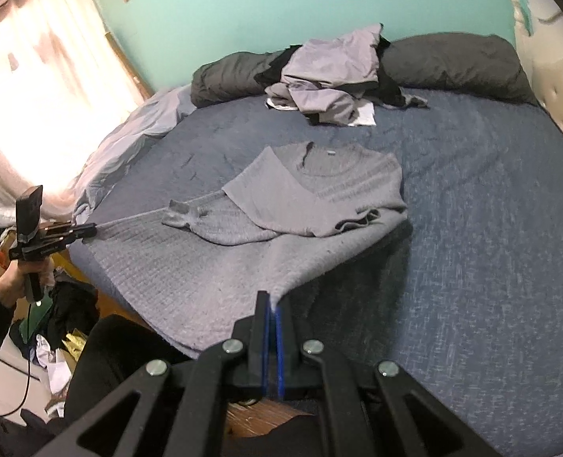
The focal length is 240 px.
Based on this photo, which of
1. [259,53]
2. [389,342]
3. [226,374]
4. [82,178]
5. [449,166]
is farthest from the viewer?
[259,53]

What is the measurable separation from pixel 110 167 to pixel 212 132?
544 mm

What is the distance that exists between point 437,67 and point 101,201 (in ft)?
5.17

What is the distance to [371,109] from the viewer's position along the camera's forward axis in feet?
2.40

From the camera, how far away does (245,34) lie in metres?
1.06

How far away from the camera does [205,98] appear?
3.880 feet

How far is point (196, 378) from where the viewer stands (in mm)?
63

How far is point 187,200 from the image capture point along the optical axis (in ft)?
2.30

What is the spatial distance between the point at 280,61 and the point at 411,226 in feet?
3.02

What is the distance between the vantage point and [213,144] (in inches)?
35.79

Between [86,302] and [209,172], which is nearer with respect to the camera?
[209,172]

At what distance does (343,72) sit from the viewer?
28.68 inches

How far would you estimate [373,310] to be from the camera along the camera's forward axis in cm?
34.6

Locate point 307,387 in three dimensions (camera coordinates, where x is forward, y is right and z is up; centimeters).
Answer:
(6.7, 0.9, -5.2)

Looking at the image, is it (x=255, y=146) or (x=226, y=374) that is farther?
(x=255, y=146)

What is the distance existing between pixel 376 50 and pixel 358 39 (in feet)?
0.29

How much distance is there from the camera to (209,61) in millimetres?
1285

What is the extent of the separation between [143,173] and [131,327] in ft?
2.45

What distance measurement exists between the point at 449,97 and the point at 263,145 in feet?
2.50

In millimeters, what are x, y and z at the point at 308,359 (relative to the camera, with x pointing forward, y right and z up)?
(78, 10, -46)

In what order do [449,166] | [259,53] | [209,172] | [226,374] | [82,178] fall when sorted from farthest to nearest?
[259,53]
[82,178]
[209,172]
[449,166]
[226,374]

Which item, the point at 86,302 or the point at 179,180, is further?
the point at 86,302

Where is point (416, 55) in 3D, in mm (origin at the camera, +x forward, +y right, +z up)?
(679, 545, 691)
